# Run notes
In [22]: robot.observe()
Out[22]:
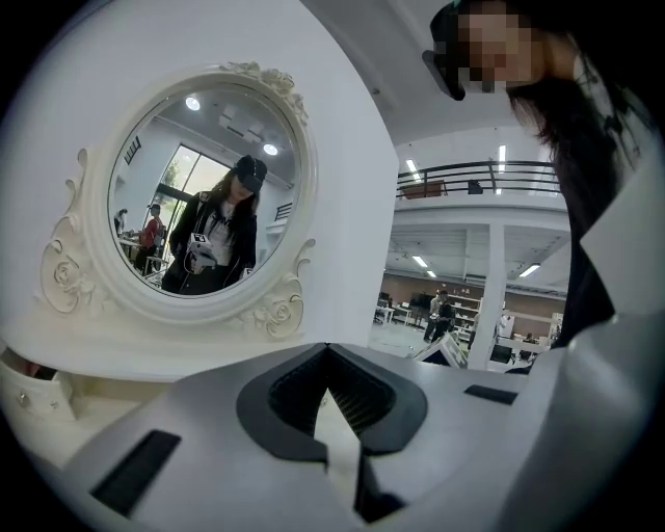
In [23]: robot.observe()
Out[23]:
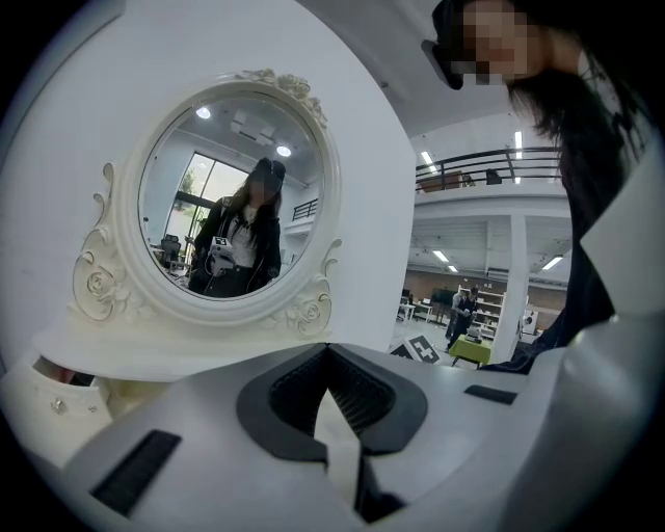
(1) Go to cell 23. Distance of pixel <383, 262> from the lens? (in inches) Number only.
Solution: 26.6
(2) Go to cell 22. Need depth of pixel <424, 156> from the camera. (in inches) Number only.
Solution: 146.1
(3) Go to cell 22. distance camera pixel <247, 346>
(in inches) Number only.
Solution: 13.8
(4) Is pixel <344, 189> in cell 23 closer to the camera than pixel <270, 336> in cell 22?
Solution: no
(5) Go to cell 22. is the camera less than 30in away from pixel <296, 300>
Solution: yes
